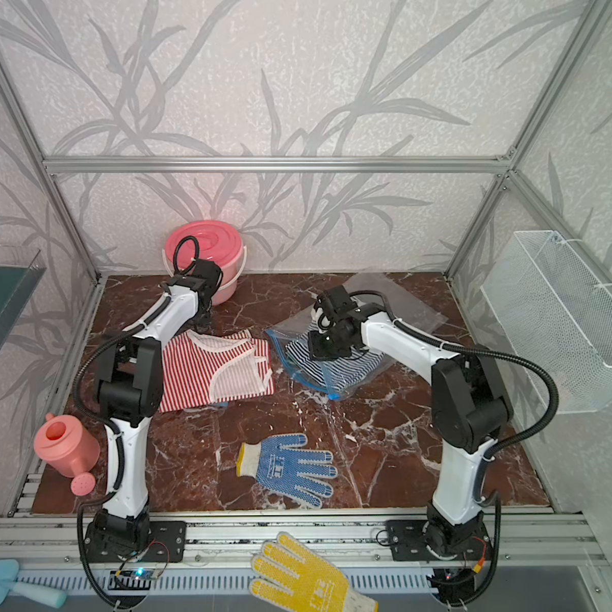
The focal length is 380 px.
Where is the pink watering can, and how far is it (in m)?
(62, 442), 0.765 m
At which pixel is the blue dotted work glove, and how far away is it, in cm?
(279, 463), 84.6 cm
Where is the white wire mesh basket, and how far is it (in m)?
(594, 354), 0.615 m
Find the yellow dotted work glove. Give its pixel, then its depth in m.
(315, 580), 0.706 m
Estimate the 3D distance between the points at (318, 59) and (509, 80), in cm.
43.1
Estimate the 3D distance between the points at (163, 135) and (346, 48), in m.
0.454
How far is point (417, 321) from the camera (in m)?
1.116
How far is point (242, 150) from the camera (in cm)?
96.0
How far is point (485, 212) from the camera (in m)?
1.060
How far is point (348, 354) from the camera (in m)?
0.884
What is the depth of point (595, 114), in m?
0.753
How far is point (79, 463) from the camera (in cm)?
77.6
